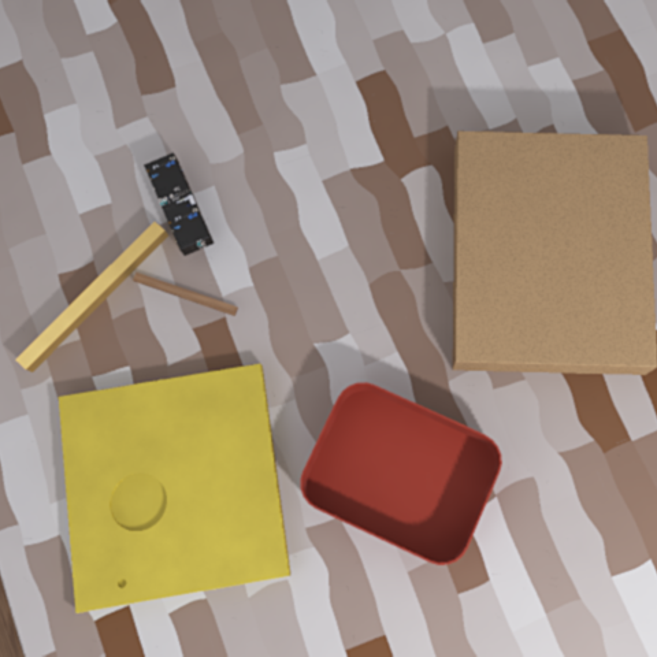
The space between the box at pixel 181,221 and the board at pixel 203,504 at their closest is 116 mm.
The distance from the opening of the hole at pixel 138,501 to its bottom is 5 mm.
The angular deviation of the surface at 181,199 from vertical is 90°.
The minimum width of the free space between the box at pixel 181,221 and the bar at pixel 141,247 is 6 mm.
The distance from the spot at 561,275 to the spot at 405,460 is 215 mm.
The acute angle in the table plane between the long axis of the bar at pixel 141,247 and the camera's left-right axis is 47°.
